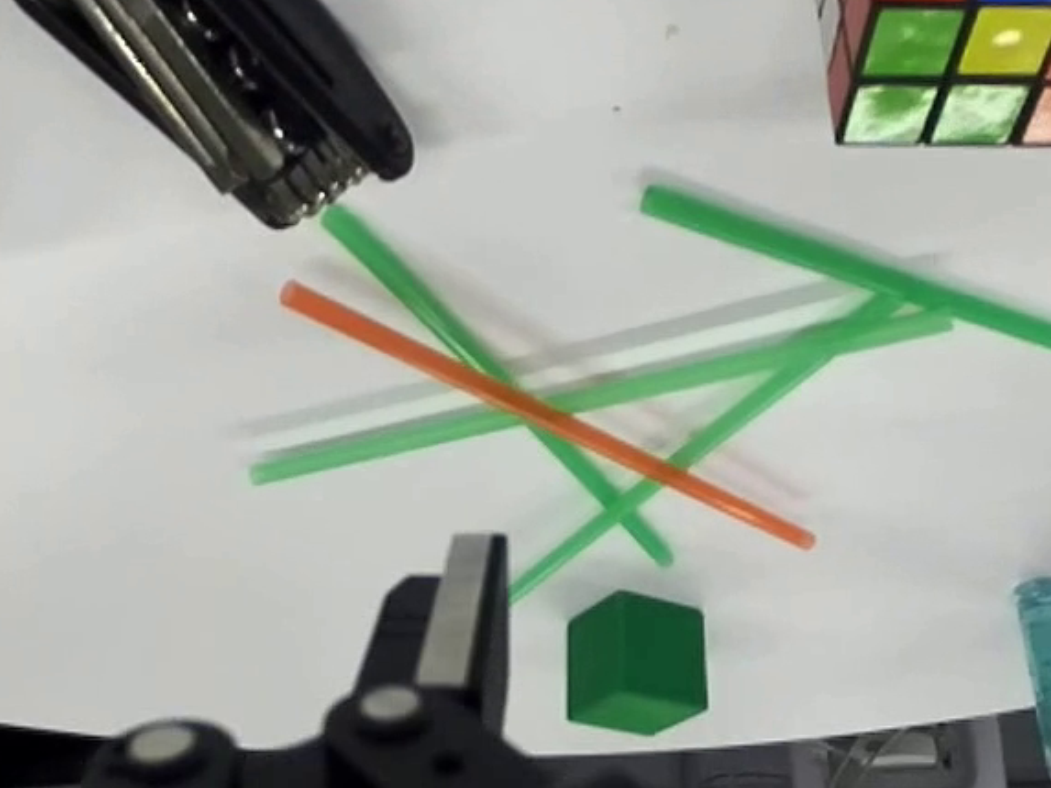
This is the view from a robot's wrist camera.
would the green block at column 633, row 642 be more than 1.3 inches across Yep.
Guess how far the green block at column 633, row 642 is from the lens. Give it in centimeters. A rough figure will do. It's about 57 centimeters away.
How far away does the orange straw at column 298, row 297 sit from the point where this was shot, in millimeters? I'd say 346 millimeters.
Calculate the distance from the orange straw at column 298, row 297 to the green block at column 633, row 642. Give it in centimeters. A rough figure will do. 28 centimeters
